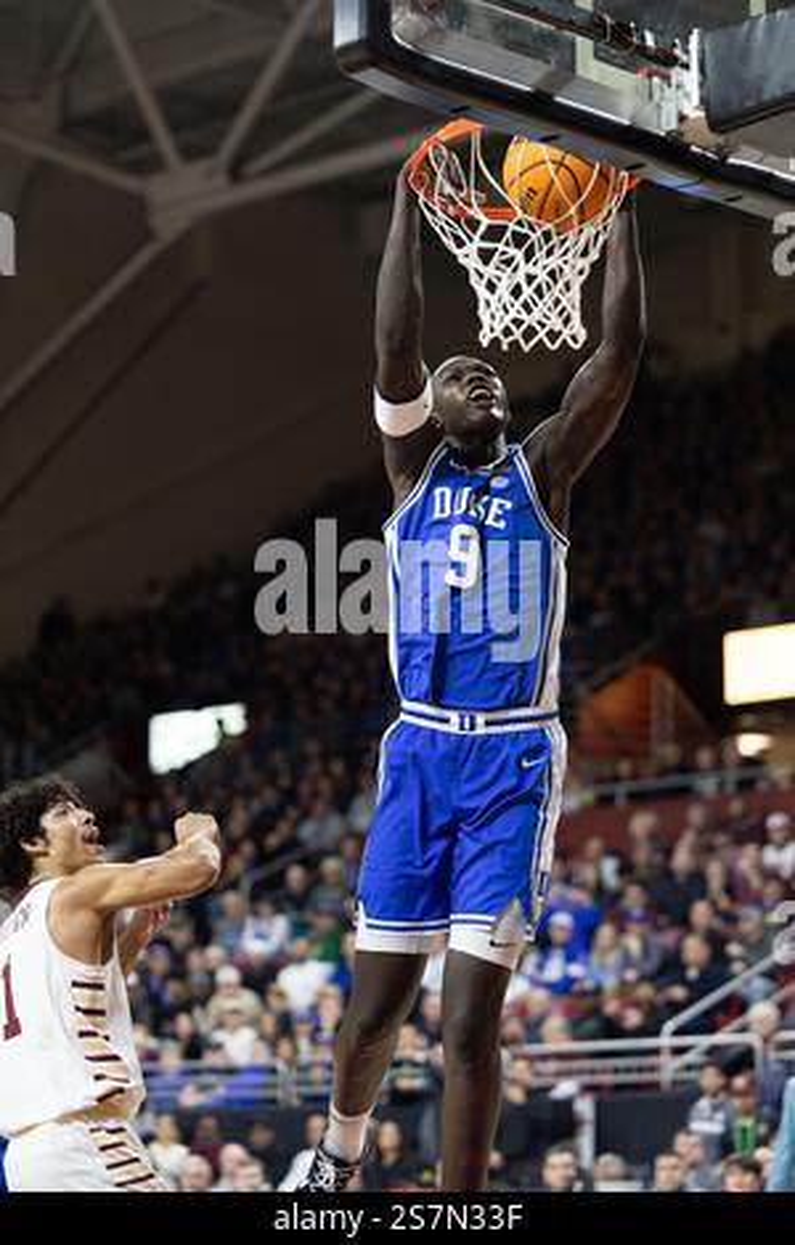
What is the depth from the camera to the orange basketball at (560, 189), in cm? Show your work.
Edge pixels: (504, 157), (613, 197)
Actual span across the view ≈ 34.9 cm
Span in the image = √((613 - 504)² + (197 - 157)²) = 116 px
Focal length ≈ 2540 px
Depth = focal length · actual span / span in the image = 2540 · 34.9 / 116 = 764.2 cm
